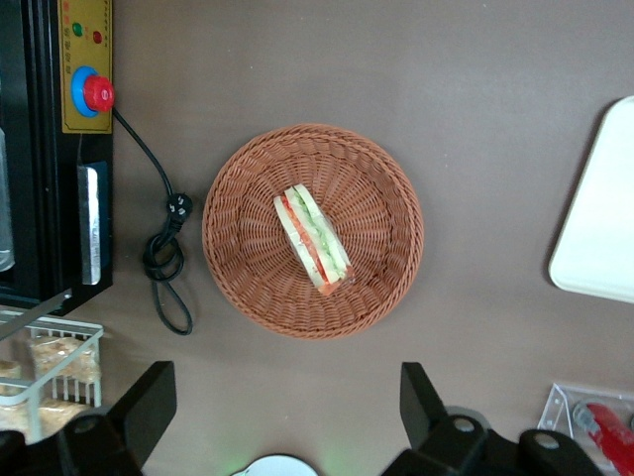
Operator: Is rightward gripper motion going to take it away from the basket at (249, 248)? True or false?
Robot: True.
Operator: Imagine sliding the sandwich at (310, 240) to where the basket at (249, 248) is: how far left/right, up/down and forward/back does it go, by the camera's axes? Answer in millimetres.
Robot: 92 mm to the left, 11 mm down, 96 mm forward.
